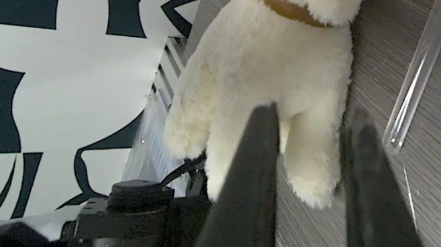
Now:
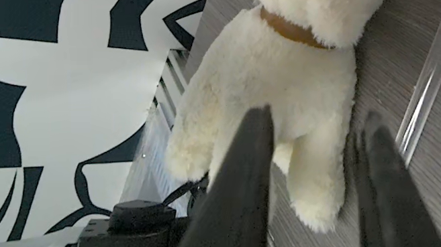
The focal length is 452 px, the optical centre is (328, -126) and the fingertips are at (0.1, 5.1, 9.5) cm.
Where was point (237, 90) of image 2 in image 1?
[234, 67]
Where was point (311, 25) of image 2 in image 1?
[307, 3]
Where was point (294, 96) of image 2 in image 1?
[291, 73]
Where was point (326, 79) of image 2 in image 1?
[323, 57]
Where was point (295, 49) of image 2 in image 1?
[291, 27]
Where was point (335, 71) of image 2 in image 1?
[331, 50]
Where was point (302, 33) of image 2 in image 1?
[298, 11]
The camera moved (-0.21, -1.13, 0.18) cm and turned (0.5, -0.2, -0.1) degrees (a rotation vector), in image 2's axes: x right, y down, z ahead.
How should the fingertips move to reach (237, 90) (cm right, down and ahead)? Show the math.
Same point in image 1: (234, 67)
Lens distortion: small, but non-square pixels can throw off triangulation
Depth ≈ 32.4 cm
Right of the camera ≈ -6.5 cm
Down from the camera ≈ 14.5 cm
From the fingertips = (right, down, depth) − fingertips = (-6.5, 14.5, 32.4) − (0.1, 5.1, 9.5) = (-6.6, 9.4, 22.9) cm
Would closing now pinch that exact spot? no
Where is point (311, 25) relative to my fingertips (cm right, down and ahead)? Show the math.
Same point in image 1: (307, 3)
Lens distortion: small, but non-square pixels can throw off triangulation
Depth ≈ 31.3 cm
Right of the camera ≈ -1.2 cm
Down from the camera ≈ 9.8 cm
From the fingertips = (right, down, depth) − fingertips = (-1.2, 9.8, 31.3) − (0.1, 5.1, 9.5) = (-1.3, 4.7, 21.8) cm
Would closing now pinch that exact spot? no
